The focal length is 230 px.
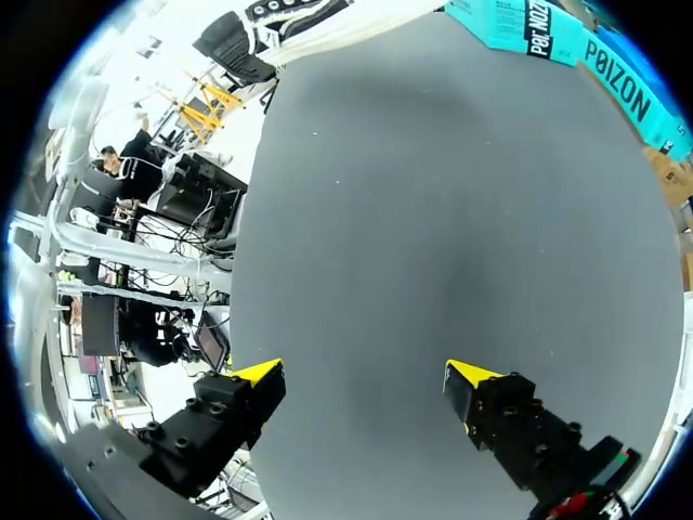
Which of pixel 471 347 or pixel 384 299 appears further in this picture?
pixel 384 299

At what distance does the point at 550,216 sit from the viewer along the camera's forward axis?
6.30 inches

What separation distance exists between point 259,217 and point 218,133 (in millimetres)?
3025

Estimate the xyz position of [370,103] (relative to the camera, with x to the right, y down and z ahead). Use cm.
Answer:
(1.4, -24.3, 25.3)

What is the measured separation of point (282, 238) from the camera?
257mm

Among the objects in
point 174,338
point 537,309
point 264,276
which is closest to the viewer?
point 537,309

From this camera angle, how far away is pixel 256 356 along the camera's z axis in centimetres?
24.5

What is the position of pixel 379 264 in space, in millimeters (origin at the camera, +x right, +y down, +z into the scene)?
(17, -11, 212)

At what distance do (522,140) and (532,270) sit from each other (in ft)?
0.509

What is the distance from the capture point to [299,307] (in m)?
0.234

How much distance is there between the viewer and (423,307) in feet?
0.629

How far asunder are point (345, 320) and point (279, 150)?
0.270 meters

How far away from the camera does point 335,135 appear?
26.0cm

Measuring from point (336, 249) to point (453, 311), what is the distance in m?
0.128

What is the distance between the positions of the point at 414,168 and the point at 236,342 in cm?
30.1

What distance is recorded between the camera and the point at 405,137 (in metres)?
0.225

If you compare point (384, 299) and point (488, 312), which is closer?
point (488, 312)

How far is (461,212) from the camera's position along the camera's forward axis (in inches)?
7.58

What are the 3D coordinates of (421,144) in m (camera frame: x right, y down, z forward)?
(0.068, -0.147, 0.217)

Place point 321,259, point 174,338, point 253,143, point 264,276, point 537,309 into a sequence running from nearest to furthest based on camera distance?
point 537,309 < point 321,259 < point 264,276 < point 174,338 < point 253,143

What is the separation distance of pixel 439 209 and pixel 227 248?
1.137 metres

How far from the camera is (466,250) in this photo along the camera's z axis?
0.187 metres

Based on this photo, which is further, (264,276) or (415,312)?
(264,276)
